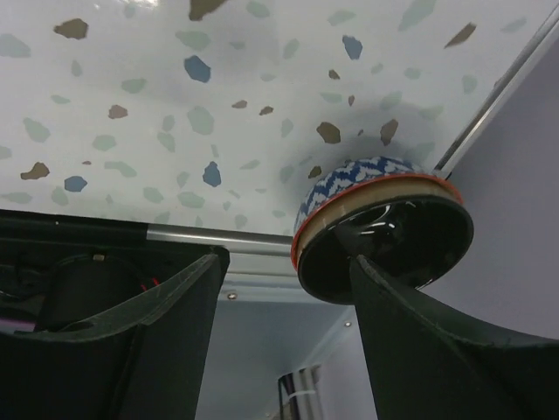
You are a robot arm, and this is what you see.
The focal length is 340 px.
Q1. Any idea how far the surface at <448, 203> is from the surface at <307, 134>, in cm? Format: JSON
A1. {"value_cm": 9.7}

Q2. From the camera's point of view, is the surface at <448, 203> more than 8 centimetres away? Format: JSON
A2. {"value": true}

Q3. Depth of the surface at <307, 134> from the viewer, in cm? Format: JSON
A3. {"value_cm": 22.9}

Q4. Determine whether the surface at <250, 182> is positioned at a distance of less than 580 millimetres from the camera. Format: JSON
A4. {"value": true}

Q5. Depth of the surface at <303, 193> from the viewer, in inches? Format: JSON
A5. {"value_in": 10.6}

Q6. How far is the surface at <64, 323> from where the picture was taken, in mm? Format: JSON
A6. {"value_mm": 211}

